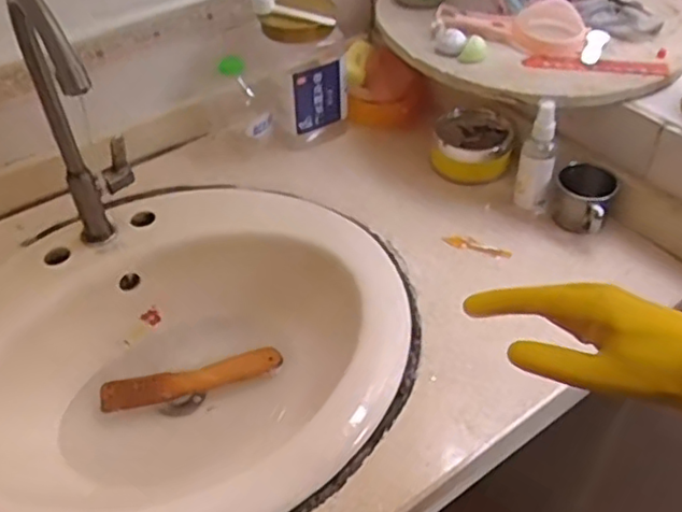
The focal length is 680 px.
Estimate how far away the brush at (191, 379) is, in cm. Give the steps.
Opposite edges: (99, 400), (282, 360)
Physical size across the line of sight ≈ 21.1 cm
Apparent size = √((282 - 99)² + (400 - 360)²) = 187 px
Distance from the camera = focal length × physical size / apparent size = 680 × 21.1 / 187 = 76.7 cm
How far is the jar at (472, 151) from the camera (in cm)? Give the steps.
Opposite edges: (431, 146), (513, 146)
Physical size across the line of sight ≈ 10.5 cm
Apparent size = 513 - 431 = 82 px
Distance from the camera = focal length × physical size / apparent size = 680 × 10.5 / 82 = 87.1 cm
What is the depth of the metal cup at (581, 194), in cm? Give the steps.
Opposite edges: (583, 162), (583, 233)
Physical size across the line of sight ≈ 8.2 cm
Apparent size = 233 - 162 = 71 px
Distance from the camera = focal length × physical size / apparent size = 680 × 8.2 / 71 = 78.5 cm
